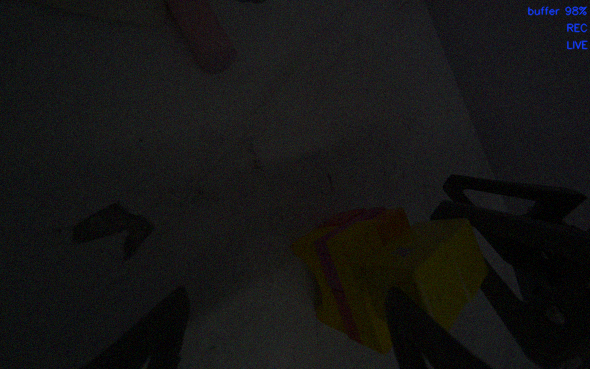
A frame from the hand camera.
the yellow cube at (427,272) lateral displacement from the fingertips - right by 60 millimetres
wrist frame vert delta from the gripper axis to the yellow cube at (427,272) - up by 16 millimetres
